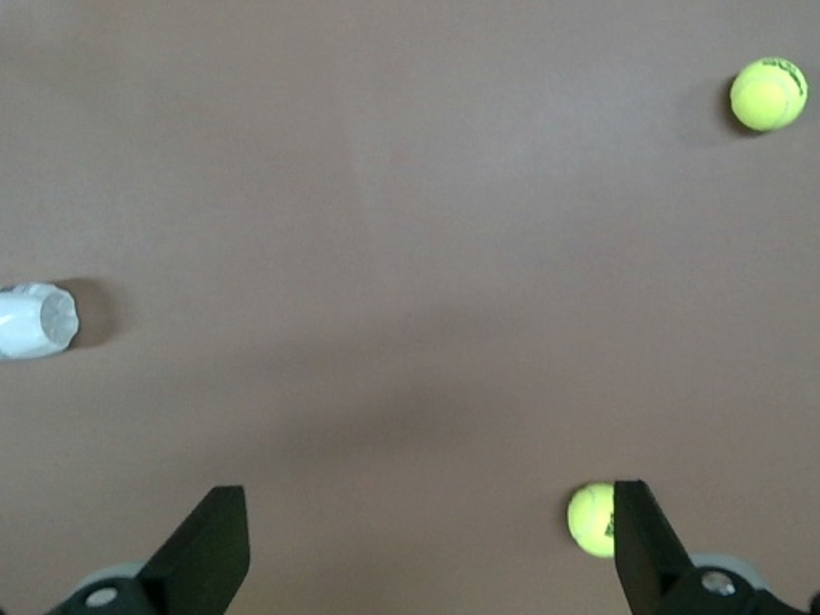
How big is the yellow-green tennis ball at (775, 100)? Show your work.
Physical size ≈ 6.5 cm
Opposite edges: (744, 69), (793, 118)
Size in pixels = √((793 - 744)² + (118 - 69)²) = 69 px
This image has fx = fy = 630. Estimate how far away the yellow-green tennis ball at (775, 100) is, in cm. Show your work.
Depth = focal length · physical size / size in pixels = 630 · 6.5 / 69 = 59.3 cm
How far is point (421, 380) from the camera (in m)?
0.663
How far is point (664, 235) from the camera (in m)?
0.646
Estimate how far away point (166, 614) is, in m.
0.114
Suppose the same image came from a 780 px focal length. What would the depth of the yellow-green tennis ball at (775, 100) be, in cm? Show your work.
Depth = focal length · physical size / size in pixels = 780 · 6.5 / 69 = 73.5 cm
